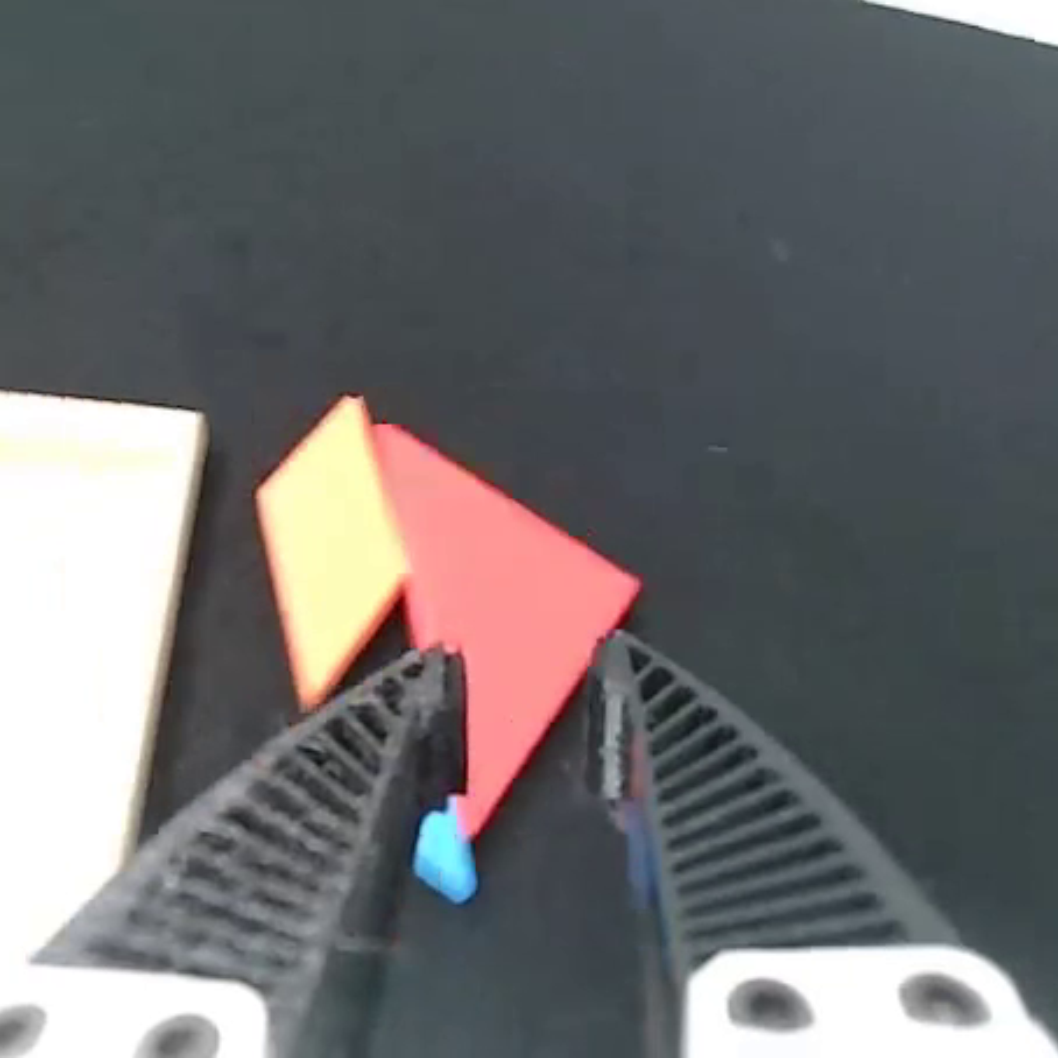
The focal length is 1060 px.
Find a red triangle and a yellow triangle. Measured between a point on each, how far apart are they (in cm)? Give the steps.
Red triangle: pixel (506, 590), depth ≈ 22.2 cm
Yellow triangle: pixel (334, 551), depth ≈ 22.0 cm
Gap across the image ≈ 3.7 cm
Depth gap = 22.2 − 22.0 = 0.2 cm
Straight-line distance = √(gap across the image² + depth gap²) = √(3.7² + 0.2²) = 3.7 cm
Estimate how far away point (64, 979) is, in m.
0.08
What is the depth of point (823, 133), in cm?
33.2
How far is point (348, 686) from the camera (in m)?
0.21
